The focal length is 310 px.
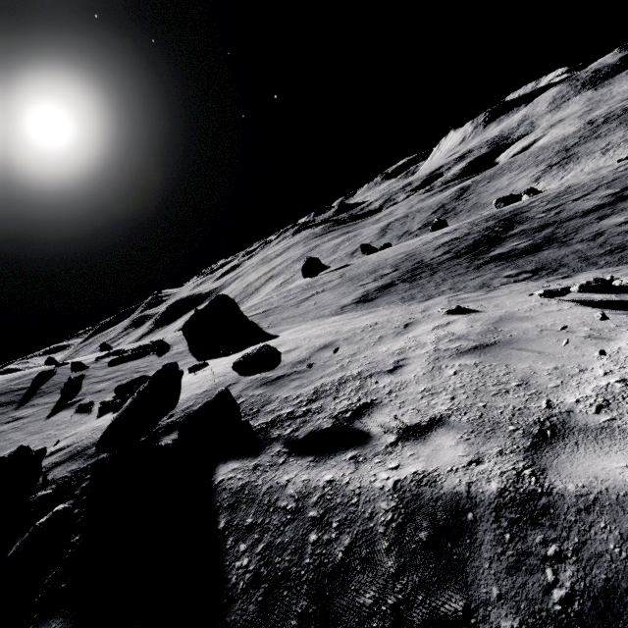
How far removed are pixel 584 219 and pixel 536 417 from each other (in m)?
16.5

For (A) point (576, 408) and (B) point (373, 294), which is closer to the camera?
(A) point (576, 408)

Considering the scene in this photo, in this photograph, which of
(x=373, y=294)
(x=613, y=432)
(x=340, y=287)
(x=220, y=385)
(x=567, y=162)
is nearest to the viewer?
(x=613, y=432)

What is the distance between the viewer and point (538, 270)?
1122cm

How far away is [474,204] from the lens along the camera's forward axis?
192 ft

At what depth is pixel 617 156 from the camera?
3909 cm

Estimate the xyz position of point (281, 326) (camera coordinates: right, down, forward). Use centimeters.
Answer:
(-159, 59, 1516)

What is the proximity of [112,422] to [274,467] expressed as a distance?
4.07 m

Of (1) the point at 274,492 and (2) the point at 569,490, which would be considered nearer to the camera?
(2) the point at 569,490

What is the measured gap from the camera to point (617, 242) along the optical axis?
437 inches

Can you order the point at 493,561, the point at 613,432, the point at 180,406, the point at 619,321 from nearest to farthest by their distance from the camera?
the point at 493,561, the point at 613,432, the point at 619,321, the point at 180,406

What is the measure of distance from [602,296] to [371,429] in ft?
20.2

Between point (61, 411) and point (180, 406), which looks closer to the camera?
point (180, 406)

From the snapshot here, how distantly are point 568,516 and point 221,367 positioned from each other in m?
8.75

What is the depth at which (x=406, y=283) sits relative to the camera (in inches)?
594

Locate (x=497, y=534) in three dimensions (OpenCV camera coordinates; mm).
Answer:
(1266, 1515, 2160)

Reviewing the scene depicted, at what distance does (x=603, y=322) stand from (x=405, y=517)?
16.5 ft

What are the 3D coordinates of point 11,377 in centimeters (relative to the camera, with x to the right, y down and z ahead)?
(-1726, 361, 1791)

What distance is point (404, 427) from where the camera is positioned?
3.59m

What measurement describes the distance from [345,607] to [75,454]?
689cm

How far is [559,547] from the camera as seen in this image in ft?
6.39

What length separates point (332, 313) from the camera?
1438cm

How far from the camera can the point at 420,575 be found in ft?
7.19
